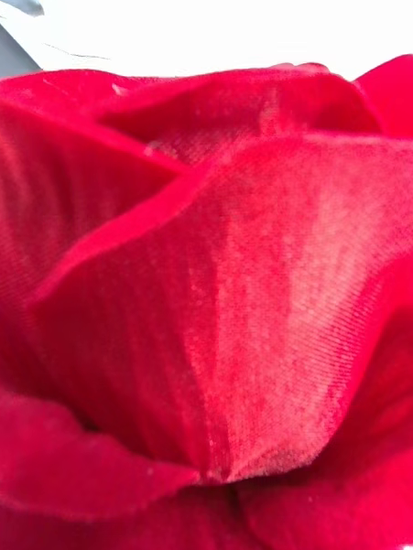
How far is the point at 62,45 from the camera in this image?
1.862m

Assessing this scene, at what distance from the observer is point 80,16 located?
1725mm

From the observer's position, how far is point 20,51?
6.066 feet

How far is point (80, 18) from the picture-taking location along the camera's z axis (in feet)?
5.692

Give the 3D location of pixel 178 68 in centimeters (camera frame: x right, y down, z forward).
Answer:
(-16.3, -119.1, 204.2)

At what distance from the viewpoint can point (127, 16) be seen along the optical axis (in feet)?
5.779

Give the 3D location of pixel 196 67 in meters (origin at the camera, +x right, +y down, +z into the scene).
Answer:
(-0.058, -1.191, 2.035)

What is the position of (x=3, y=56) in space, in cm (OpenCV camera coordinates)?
(-99.4, -107.3, 172.2)

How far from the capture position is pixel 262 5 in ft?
5.682

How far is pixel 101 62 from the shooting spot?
1.951m

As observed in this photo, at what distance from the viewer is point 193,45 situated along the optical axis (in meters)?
1.923

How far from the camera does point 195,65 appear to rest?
202.5 cm
